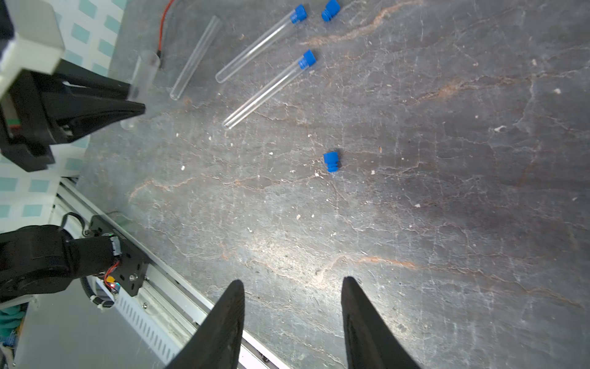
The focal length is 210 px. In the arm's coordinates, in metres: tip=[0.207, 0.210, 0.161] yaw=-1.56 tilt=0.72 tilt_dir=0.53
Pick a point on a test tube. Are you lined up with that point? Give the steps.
Test tube: at (306, 60)
Where the gripper would land, going straight down: (346, 246)
Error right in the image: about -0.040 m
Error up in the image: about 0.215 m
Image right, in the arm's axes = (cos(yaw), sin(yaw)) = (cos(-1.56), sin(-1.56)) = (0.011, -1.000)
Image up, in the arm's axes = (-sin(yaw), cos(yaw)) = (1.000, 0.011)
Move = error right * image right + error up * image up = -0.040 * (0.011, -1.000) + 0.215 * (1.000, 0.011) = (0.215, 0.042) m
Goal = tip + move = (0.207, 0.210) + (0.215, 0.042) = (0.422, 0.252) m
Length of the move = sqrt(0.215^2 + 0.042^2) = 0.219 m
Lined up (within 0.02 m)? 0.219 >= 0.02, so no
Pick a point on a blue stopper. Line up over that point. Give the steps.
Blue stopper: at (326, 13)
Where the gripper would land, going straight down: (346, 246)
Error right in the image: about -0.011 m
Error up in the image: about 0.268 m
Image right, in the arm's axes = (cos(yaw), sin(yaw)) = (cos(-1.56), sin(-1.56)) = (0.011, -1.000)
Image up, in the arm's axes = (-sin(yaw), cos(yaw)) = (1.000, 0.011)
Move = error right * image right + error up * image up = -0.011 * (0.011, -1.000) + 0.268 * (1.000, 0.011) = (0.268, 0.014) m
Goal = tip + move = (0.207, 0.210) + (0.268, 0.014) = (0.475, 0.224) m
Length of the move = sqrt(0.268^2 + 0.014^2) = 0.268 m
Lined up already (within 0.02 m)? 0.268 >= 0.02, so no
